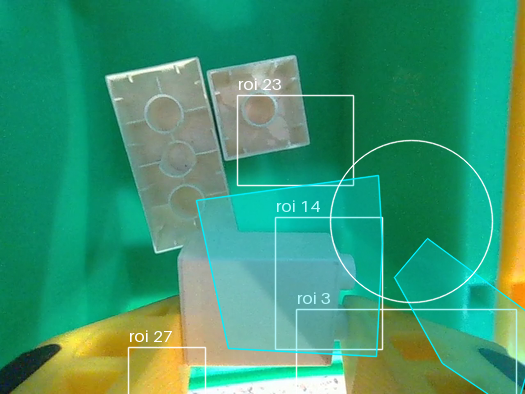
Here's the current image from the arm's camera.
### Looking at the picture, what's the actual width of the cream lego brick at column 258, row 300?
0.039 metres

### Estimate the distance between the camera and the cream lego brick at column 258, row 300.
0.077 metres

